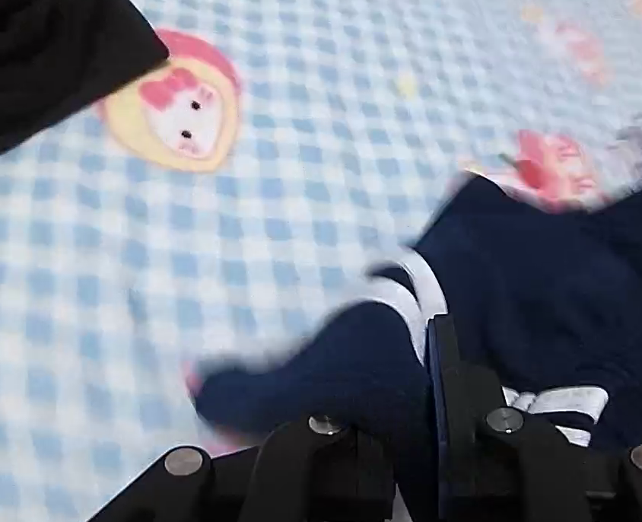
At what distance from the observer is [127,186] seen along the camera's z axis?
27.3 cm

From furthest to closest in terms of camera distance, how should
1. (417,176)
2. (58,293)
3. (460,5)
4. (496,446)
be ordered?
(460,5) → (417,176) → (58,293) → (496,446)

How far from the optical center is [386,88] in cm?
37.1

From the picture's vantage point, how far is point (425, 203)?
1.101ft

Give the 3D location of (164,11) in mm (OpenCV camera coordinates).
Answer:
(-135, -193, 328)

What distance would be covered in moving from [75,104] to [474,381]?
0.298 meters

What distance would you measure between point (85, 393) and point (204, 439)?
68 millimetres

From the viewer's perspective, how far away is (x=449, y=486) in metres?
0.073

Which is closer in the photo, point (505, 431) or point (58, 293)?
point (505, 431)

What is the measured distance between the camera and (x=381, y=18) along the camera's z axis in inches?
15.81

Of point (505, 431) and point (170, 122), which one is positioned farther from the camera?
point (170, 122)

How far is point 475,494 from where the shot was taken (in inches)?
2.77

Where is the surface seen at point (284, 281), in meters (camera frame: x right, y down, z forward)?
(-0.022, 0.012, 0.283)

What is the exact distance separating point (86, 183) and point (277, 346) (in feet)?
0.499

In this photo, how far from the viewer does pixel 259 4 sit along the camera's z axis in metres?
0.361

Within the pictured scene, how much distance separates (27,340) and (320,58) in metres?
0.299

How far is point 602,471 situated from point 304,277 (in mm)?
229

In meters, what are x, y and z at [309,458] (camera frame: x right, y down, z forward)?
(-0.003, 0.035, 0.079)

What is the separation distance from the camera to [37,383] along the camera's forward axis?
214 millimetres

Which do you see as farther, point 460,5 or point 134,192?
point 460,5

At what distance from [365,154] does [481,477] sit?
0.290 metres

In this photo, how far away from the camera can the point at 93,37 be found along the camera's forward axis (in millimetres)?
271

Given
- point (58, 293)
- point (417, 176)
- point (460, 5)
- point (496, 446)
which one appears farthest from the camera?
point (460, 5)
